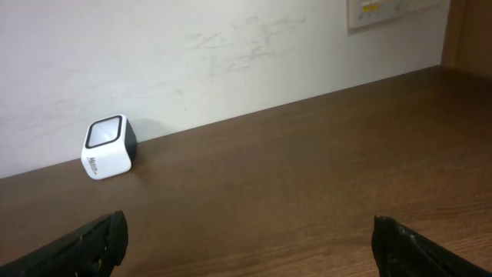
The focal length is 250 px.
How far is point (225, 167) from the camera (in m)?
0.452
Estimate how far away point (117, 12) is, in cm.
50.5
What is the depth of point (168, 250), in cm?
31.7
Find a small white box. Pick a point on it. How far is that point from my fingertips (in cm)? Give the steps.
Where the fingertips would meet: at (243, 229), depth ~ 9.5 cm
Small white box: at (110, 143), depth ~ 50.0 cm
Ahead = object depth - fingertip depth = 50.0 - 9.5 = 40.5 cm
Right of the fingertips ~ -26.9 cm
Down from the fingertips ~ -2.3 cm
Distance = sqrt(ahead**2 + right**2 + down**2) = sqrt(40.5**2 + (-26.9)**2 + (-2.3)**2) = 48.7 cm
